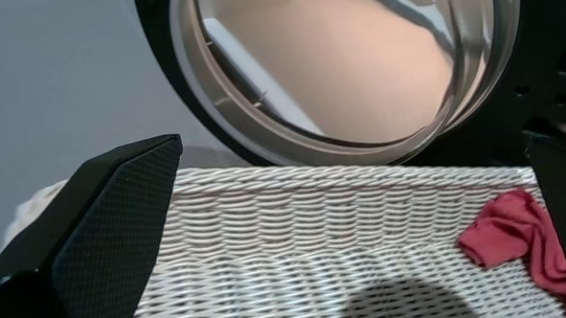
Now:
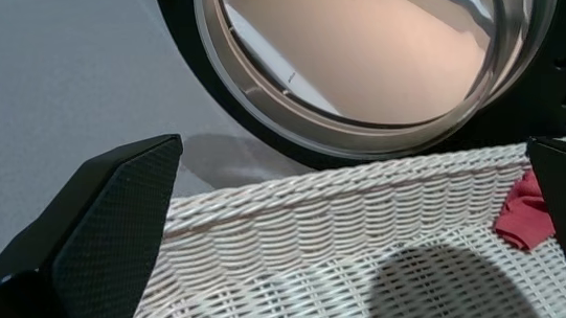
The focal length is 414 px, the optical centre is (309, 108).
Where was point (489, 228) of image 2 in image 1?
[453, 247]
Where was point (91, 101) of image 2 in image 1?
[68, 107]
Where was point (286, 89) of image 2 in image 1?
[258, 102]
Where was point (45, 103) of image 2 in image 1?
[21, 107]
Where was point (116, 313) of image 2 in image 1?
on the gripper
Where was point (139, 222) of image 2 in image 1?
on the gripper
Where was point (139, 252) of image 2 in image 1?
on the gripper
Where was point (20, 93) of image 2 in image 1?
out of view
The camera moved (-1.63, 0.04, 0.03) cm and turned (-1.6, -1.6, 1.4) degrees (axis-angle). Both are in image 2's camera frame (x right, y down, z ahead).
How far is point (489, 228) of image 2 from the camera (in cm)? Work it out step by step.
Same point in image 1: (453, 247)
Lens distortion: small
With the camera's turn undone = (453, 247) rotated by (1.6, 1.6, -1.4) degrees = (468, 232)
Parallax in x = 468 − 489 = -21 px
Pixels from centre = 468 − 309 = 159 px
Depth = (focal length × move right − pixels from centre × move ahead) ÷ parallax = (414 × (-1.63) − 159 × 0.03) ÷ (-21) = (-674.82 − 4.77) ÷ (-21) = -679.59 ÷ (-21) = 32.4 cm
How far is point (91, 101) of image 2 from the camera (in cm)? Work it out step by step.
Same point in image 1: (68, 107)
Lens distortion: small
With the camera's turn undone = (68, 107) rotated by (1.6, 1.6, -1.4) degrees = (83, 101)
Parallax in x = 83 − 91 = -8 px, too small to triangulate
Estimated depth ≈ 83.1 cm
